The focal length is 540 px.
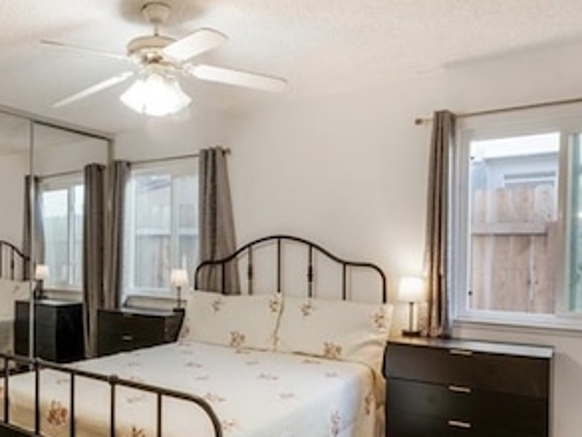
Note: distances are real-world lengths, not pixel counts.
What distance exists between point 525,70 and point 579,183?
0.78 metres

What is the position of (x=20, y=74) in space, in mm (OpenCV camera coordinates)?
(-1920, -1025, 3603)

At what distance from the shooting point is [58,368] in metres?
2.57

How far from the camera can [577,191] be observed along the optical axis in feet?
12.3

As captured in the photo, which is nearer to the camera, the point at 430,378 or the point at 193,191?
the point at 430,378

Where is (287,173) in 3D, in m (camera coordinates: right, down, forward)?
(-0.08, -0.36, 4.59)

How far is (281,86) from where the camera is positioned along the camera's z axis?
3.06 meters

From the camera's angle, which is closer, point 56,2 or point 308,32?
point 56,2

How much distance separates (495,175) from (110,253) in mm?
3357

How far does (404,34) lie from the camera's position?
134 inches

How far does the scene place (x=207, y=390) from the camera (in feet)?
9.31

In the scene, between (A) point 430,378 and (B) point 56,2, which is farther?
(A) point 430,378

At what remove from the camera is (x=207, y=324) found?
4.36 meters

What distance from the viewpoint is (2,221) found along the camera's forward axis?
4319mm

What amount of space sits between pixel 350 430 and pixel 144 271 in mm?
2816

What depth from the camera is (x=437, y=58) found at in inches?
151

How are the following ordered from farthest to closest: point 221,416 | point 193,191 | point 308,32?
point 193,191, point 308,32, point 221,416

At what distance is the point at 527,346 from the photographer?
3.59 m

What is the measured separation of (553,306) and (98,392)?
2823 millimetres

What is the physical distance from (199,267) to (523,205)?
2488 mm

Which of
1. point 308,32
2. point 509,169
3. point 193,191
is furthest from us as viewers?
point 193,191

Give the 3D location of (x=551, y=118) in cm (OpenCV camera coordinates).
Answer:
(155, -61, 379)

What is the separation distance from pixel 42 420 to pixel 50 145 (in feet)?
10.1
